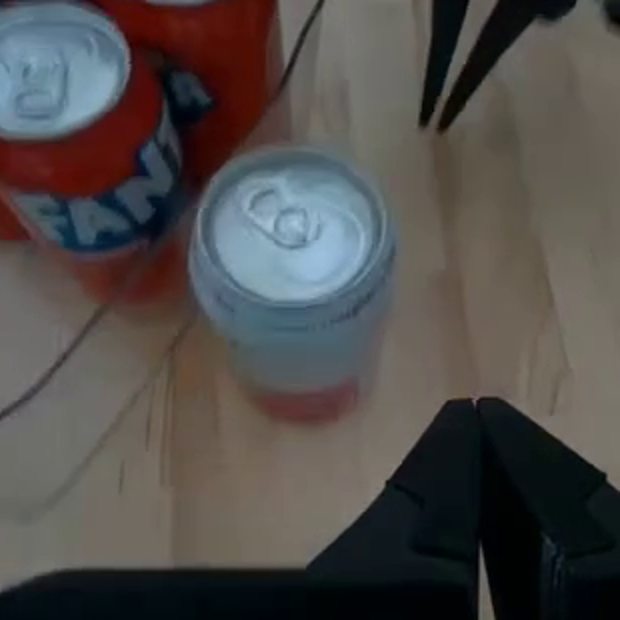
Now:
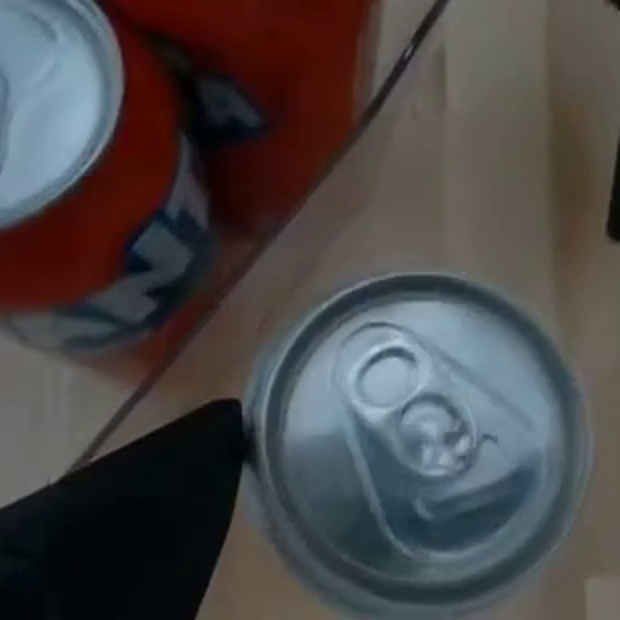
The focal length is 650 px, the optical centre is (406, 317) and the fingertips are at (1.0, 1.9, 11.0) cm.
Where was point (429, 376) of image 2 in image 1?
[289, 201]
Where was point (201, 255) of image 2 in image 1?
[179, 186]
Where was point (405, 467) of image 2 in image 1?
[279, 241]
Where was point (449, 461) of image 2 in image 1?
[304, 236]
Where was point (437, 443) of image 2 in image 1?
[297, 229]
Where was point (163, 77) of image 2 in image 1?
[150, 68]
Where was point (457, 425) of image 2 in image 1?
[307, 220]
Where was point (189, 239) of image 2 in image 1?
[172, 168]
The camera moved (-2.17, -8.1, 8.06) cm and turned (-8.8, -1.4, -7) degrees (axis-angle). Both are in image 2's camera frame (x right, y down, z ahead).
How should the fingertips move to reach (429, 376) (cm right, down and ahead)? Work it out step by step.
Same point in image 1: (289, 201)
Lens distortion: small
Without the rotation = (289, 201) rotated by (8.8, 1.4, 7) degrees = (323, 82)
Disparity in y = 82 - 376 = -294 px
Pixels from centre = 82 - 317 = -235 px
Depth = (focal length * move down - pixels from centre * move ahead) / disparity = (650 * (-8.1) - (-235) * 8.06) / (-294) = (-5265 - (-1894.1)) / (-294) = -3370.9 / (-294) = 11.5 cm
Right of the camera = (x - centre x) * depth / focal length = (429 - 406) * 11.5 / 650 = 0.4 cm
Down from the camera = (y - centre y) * depth / focal length = (376 - 317) * 11.5 / 650 = 1.0 cm
Offset = (right, down, depth) - fingertips = (0.4, 1.0, 11.5) - (1.0, 1.9, 11.0) = (-0.6, -0.9, 0.5) cm
Between the fingers? maybe
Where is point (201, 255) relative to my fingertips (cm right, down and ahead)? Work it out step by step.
Same point in image 1: (179, 186)
Lens distortion: small
Without the rotation = (179, 186) rotated by (8.8, 1.4, 7) degrees = (211, 52)
Disparity in y = 52 - 255 = -203 px
Pixels from centre = 52 - 317 = -265 px
Depth = (focal length * move down - pixels from centre * move ahead) / disparity = (650 * (-8.1) - (-265) * 8.06) / (-203) = (-5265 - (-2135.9)) / (-203) = -3129.1 / (-203) = 15.4 cm
Right of the camera = (x - centre x) * depth / focal length = (201 - 406) * 15.4 / 650 = -4.9 cm
Down from the camera = (y - centre y) * depth / focal length = (255 - 317) * 15.4 / 650 = -1.5 cm
Offset = (right, down, depth) - fingertips = (-4.9, -1.5, 15.4) - (1.0, 1.9, 11.0) = (-5.9, -3.4, 4.4) cm
Between the fingers? no
